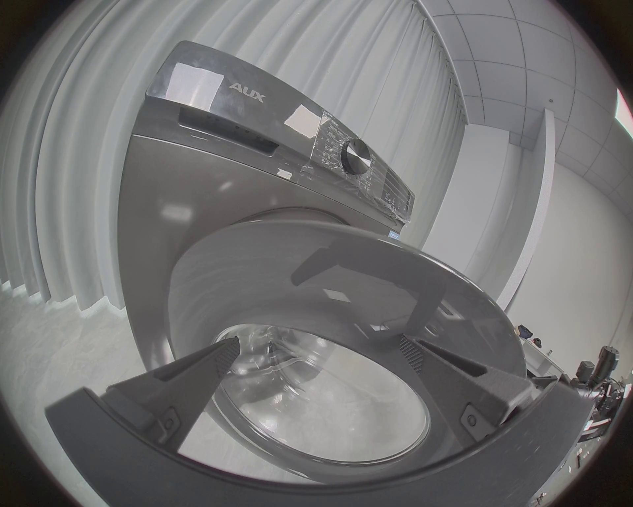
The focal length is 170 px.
### Could you work out the distance between the point at [453, 147] and the point at [240, 121] (centimetres)?
276.3 cm.

### Is the point at [461, 170] more than 400 cm from where the picture was taken? True or false?
False.

### Estimate depth: the point at [170, 356]. I need it in centimetres.
19.9 cm.

### Please estimate how far the point at [170, 356] lies from the point at [437, 210]. I need it in centimetres.
284.7 cm.

### Is the gap between the camera and the point at [453, 147] smaller than 70 cm? True or false?
False.

### Which one's further back, the point at [379, 115] or the point at [437, 210]?
The point at [437, 210].

